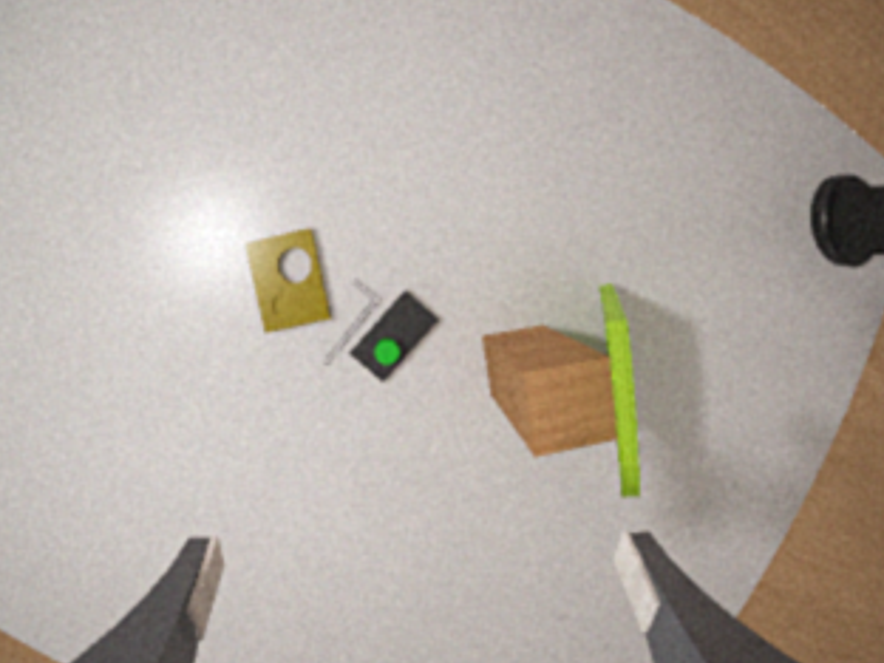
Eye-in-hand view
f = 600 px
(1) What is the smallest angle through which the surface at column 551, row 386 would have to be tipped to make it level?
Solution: 1 degree.
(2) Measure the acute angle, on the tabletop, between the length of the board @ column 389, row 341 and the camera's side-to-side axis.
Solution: 48 degrees.
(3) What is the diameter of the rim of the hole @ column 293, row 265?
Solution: 27 mm.
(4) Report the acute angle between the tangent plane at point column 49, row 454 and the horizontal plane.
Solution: 0 degrees.
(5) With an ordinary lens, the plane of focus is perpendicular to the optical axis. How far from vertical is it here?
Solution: 81 degrees.
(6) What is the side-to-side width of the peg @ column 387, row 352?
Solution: 18 mm.
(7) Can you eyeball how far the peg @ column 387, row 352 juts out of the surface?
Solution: 15 mm.
